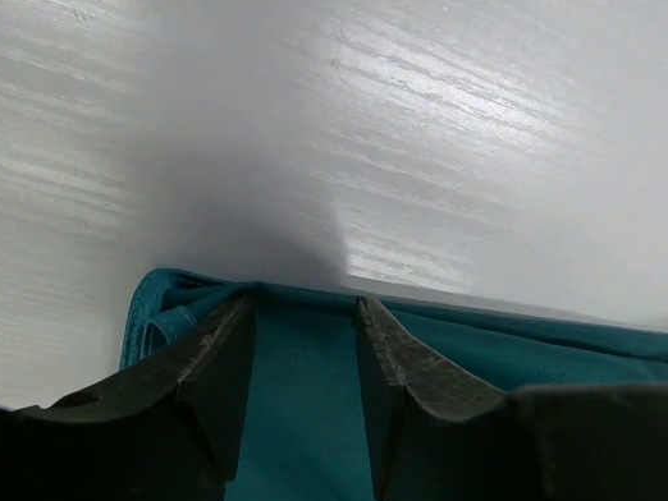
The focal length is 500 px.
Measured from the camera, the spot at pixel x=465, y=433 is 1.8 inches away.
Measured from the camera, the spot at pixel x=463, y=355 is 6.9 inches away.
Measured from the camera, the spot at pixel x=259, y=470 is 7.0 inches away.
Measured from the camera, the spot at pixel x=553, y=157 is 6.2 inches away.
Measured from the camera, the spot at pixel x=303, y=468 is 7.2 inches away.
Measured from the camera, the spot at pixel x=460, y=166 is 6.0 inches away.
